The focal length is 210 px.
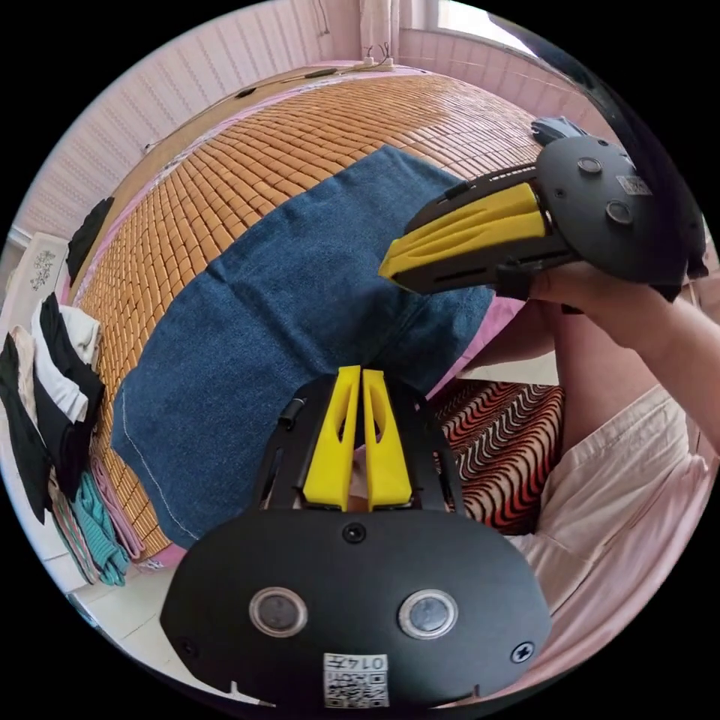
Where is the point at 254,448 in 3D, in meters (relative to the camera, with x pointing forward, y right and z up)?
(0.196, -0.114, -0.087)

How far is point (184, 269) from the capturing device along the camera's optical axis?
0.28 meters

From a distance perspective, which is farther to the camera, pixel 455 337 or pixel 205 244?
pixel 205 244

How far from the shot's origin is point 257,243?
24.0cm

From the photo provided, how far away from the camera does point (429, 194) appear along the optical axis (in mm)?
246

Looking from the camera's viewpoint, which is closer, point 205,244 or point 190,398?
point 190,398

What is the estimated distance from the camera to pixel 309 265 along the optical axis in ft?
0.78

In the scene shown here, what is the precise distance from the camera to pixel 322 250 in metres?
0.24

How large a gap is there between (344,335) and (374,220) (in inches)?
6.53

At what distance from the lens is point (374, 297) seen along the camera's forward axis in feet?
0.74

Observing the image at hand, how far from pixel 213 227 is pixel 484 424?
62.7 cm

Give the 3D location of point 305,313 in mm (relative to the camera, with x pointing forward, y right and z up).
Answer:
(229, -64, 60)

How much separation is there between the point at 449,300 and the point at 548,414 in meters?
0.23

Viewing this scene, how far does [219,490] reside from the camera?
18.2cm

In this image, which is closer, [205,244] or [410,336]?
[410,336]

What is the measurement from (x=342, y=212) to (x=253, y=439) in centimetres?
30.8

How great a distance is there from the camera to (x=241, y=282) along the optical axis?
235mm

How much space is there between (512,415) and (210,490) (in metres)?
0.45

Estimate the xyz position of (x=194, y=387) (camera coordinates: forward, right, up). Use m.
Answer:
(0.207, -0.203, -0.026)

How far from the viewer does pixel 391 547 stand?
42 millimetres

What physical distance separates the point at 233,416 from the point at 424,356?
0.705 feet
